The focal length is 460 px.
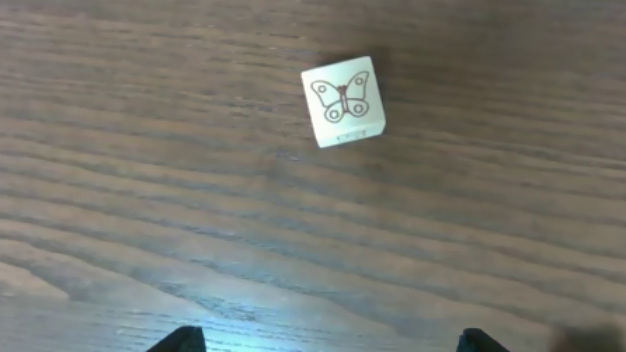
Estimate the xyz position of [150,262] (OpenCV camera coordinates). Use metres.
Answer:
(-0.079, 0.043, 0.224)

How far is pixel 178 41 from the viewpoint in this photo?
23.2cm

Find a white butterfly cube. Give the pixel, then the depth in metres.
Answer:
(344, 103), 0.192 metres

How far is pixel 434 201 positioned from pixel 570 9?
0.115 meters

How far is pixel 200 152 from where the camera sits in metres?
0.226

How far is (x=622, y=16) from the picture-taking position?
21.6 centimetres

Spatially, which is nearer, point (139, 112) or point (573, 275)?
point (573, 275)

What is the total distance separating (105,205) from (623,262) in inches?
9.87

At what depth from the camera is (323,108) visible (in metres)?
0.193

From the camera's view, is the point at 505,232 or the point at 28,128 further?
the point at 28,128

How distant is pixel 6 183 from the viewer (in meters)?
0.232

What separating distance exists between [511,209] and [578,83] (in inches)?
2.72

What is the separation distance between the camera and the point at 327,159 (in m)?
0.221

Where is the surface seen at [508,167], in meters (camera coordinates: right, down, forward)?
(0.093, -0.004, 0.214)

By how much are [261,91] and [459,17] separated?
103mm

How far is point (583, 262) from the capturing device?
20.8 centimetres

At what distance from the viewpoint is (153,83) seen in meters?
0.231
